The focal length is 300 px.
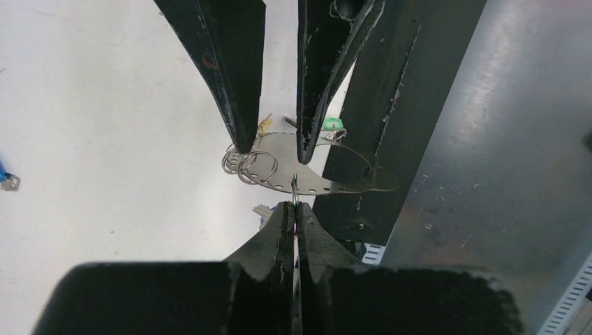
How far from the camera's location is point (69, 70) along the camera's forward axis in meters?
0.36

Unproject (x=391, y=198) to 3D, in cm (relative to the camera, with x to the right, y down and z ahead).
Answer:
(13.1, 4.1, 43.2)

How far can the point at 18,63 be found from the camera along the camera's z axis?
353 mm

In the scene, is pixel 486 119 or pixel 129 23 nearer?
pixel 129 23

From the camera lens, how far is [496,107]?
0.40m

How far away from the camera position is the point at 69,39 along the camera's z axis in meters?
0.35

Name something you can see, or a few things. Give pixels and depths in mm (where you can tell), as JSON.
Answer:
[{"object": "green tag", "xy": [332, 125], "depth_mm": 390}, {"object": "yellow-orange tag", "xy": [264, 125], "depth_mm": 389}, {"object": "blue key", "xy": [3, 176], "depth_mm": 395}, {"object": "keyring", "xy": [328, 183]}]

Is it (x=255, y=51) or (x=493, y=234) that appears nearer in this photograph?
(x=255, y=51)

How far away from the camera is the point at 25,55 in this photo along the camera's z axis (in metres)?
0.35

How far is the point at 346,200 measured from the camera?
16.95 inches

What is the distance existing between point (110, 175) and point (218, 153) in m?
0.15

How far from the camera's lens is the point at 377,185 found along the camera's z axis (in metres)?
0.42

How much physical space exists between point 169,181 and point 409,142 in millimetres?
328

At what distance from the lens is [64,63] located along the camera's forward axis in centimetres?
35.5

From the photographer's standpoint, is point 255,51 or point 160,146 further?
point 160,146

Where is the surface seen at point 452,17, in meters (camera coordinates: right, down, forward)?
(0.180, -0.181, 0.355)

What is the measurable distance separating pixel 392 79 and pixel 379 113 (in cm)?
4.5

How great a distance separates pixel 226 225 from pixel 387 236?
239mm
